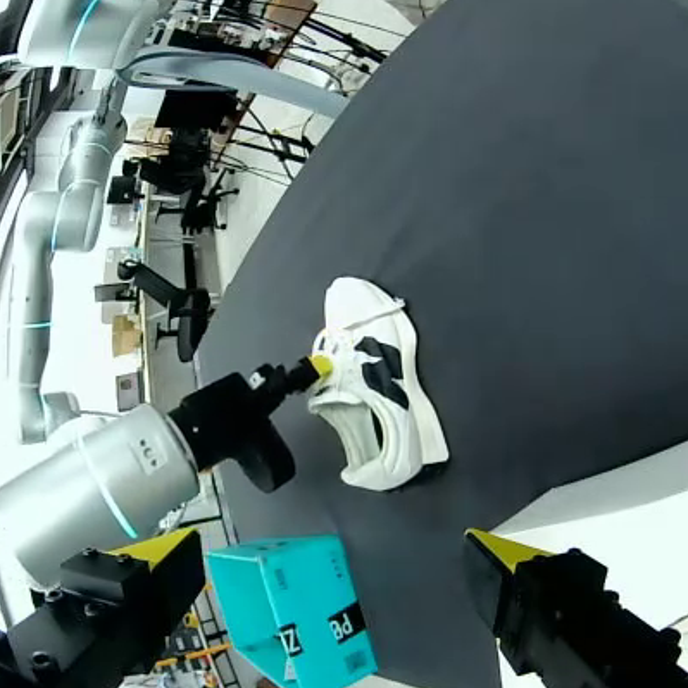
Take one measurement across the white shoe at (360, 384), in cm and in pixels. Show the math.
Actual size ≈ 13.4 cm
Edge pixels: (309, 399), (415, 369)
Size in the image = √((415 − 309)² + (399 − 369)²) = 110 px
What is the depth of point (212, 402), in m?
0.309
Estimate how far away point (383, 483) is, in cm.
39.3
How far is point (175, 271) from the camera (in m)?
3.800
